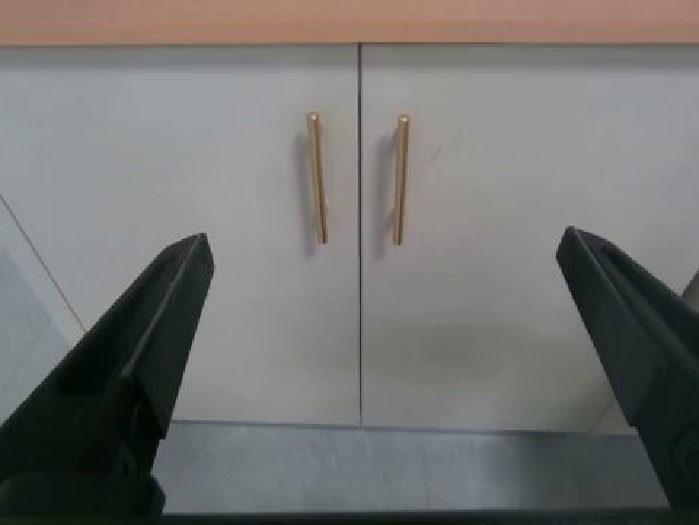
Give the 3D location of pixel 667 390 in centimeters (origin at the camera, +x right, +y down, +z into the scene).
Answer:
(5.8, 2.3, 8.5)

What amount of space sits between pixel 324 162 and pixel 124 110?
178 millimetres

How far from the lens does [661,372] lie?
0.285 ft

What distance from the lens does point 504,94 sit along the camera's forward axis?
0.398 metres

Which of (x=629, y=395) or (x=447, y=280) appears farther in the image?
(x=447, y=280)

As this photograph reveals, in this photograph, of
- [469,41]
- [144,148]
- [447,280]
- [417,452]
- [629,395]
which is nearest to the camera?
[629,395]

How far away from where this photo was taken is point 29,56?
38.3 centimetres

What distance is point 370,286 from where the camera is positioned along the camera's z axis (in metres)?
0.562

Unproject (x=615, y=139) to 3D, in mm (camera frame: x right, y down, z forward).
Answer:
(240, -111, 427)

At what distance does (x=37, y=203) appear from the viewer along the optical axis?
0.488 meters

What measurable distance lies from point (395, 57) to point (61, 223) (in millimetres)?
384

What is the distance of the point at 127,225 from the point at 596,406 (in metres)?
0.734

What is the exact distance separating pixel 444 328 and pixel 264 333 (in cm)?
23.5

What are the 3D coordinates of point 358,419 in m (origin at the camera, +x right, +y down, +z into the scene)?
(0.016, 0.257, 0.781)

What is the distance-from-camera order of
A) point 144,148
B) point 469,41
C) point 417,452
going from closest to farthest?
1. point 469,41
2. point 144,148
3. point 417,452

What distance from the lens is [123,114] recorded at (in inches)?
16.35

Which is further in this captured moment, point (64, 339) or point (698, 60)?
point (64, 339)

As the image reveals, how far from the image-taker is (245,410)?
76.2cm

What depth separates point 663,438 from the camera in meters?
0.087

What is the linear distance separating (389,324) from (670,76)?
15.16 inches

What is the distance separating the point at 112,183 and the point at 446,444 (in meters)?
0.732

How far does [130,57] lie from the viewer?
38.1 centimetres

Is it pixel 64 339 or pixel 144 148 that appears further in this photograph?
pixel 64 339
